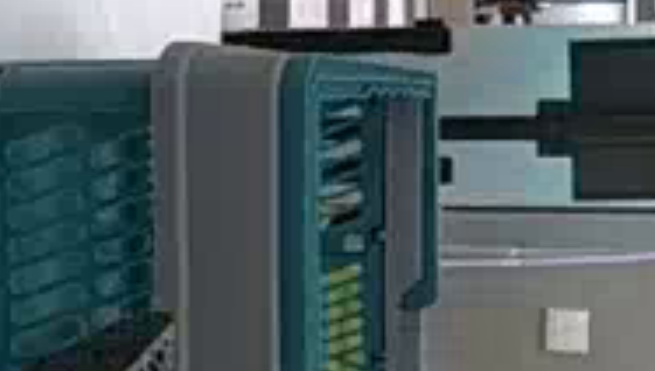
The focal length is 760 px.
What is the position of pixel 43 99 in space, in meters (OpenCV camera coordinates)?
(-0.103, -0.033, 0.308)

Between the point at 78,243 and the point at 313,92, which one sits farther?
the point at 78,243

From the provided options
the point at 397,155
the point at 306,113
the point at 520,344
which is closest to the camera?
the point at 306,113

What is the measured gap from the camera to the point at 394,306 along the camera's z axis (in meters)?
0.591

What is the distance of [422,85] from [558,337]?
1916mm

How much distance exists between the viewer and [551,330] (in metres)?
2.242

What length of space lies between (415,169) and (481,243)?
5.763ft

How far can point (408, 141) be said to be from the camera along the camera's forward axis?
57.1cm

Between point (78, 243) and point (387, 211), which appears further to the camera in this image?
point (387, 211)

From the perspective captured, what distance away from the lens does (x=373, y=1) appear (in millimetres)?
4731

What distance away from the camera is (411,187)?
0.575 m

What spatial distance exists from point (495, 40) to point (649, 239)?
0.784 meters

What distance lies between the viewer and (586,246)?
2186 millimetres

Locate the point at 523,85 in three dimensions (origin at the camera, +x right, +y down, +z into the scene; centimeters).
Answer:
(62.1, -31.3, 233.0)

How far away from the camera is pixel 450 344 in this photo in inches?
92.12

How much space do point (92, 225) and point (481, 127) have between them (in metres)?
1.234

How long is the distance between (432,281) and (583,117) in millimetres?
948

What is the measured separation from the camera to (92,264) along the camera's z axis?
327 mm

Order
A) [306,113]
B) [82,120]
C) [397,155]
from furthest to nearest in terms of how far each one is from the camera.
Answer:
[397,155] > [82,120] > [306,113]

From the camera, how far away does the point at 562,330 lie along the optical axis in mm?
2233

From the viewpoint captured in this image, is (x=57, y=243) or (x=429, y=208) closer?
(x=57, y=243)

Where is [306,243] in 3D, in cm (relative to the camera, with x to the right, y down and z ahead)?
(-0.6, 2.1, 29.5)

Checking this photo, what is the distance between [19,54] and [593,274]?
196.0 centimetres
